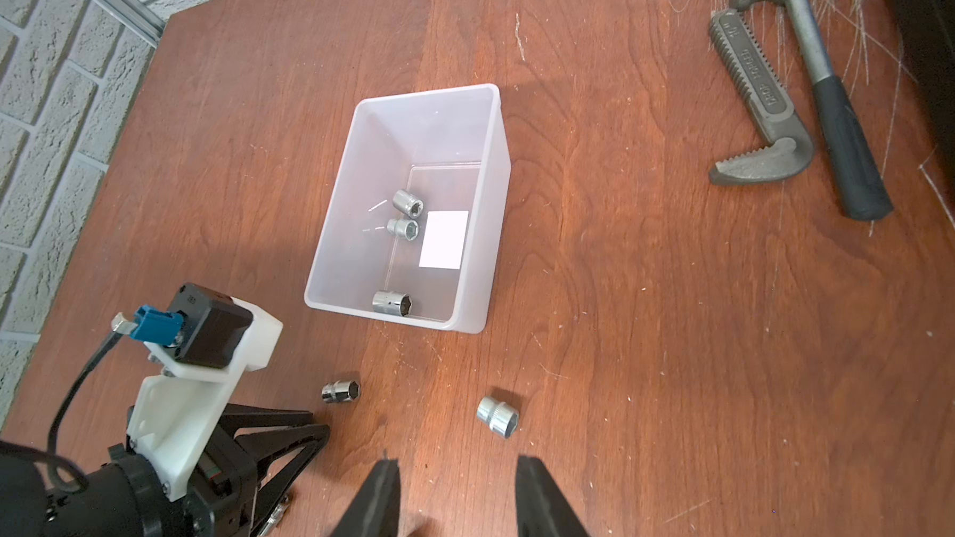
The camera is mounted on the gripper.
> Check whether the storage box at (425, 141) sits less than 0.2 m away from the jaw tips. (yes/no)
No.
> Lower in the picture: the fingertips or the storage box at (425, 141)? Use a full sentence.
In the picture, the fingertips appear lower than the storage box at (425, 141).
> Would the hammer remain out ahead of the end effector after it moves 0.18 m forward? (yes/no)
No.
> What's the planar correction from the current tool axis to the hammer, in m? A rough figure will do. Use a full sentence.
For a straight-on approach to the hammer, shift the end effector 0.21 m to the right and 0.04 m up.
